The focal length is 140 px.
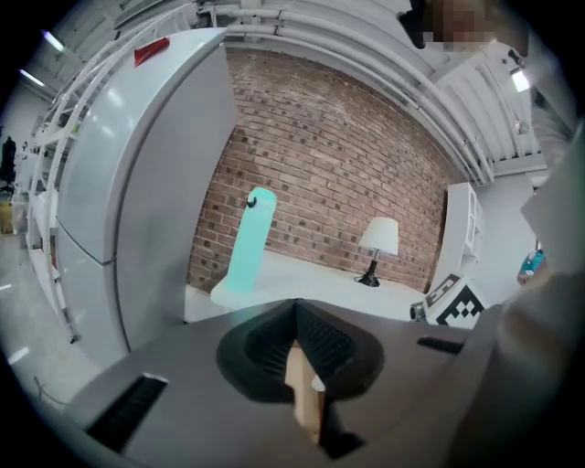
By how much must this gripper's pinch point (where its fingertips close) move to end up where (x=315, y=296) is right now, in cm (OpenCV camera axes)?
(4.9, 12.0, 24.6)

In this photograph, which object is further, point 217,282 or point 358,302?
point 217,282

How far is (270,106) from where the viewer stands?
0.761 meters

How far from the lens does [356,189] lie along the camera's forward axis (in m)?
0.895

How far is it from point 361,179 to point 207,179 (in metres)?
0.986

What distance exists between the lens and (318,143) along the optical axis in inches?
32.78

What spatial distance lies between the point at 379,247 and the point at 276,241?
55.9 cm

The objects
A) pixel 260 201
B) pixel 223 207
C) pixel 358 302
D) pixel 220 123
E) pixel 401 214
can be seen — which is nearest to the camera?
pixel 260 201

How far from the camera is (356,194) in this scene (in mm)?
896

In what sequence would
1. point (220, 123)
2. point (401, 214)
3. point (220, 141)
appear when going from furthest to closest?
point (401, 214) → point (220, 141) → point (220, 123)

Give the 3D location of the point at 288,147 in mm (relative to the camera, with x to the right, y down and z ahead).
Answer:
(-42, -554, 802)

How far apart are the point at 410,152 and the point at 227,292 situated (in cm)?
172.8

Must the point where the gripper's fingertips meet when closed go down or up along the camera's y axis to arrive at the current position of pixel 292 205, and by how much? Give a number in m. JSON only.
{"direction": "up", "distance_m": 0.226}

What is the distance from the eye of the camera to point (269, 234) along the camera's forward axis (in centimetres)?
81.1

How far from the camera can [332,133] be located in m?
0.846

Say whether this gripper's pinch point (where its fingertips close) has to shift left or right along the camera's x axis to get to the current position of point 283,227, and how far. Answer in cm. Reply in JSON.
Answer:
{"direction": "left", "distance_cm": 7.5}

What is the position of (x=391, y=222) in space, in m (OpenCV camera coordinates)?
(0.486, -0.055, 0.609)

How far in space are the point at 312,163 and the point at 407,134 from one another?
45.99 inches

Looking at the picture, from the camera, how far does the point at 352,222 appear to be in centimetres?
90.0

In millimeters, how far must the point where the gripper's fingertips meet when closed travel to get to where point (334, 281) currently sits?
494

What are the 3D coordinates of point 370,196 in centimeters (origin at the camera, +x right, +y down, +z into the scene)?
(55.3, -26.8, 91.7)

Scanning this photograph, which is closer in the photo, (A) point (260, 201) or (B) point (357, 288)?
(A) point (260, 201)

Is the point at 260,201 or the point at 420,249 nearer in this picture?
the point at 260,201

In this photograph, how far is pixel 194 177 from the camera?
0.517m

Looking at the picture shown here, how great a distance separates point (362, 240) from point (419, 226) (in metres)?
0.882

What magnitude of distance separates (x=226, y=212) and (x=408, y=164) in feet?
5.114

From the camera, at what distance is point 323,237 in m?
0.869
